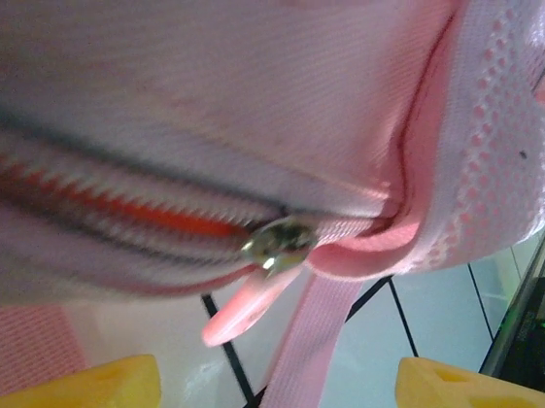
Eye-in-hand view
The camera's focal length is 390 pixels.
How far off are the gripper fingertips from the flat webbing strap @ (303, 369)?
1) 26 millimeters
2) 52 millimeters
2
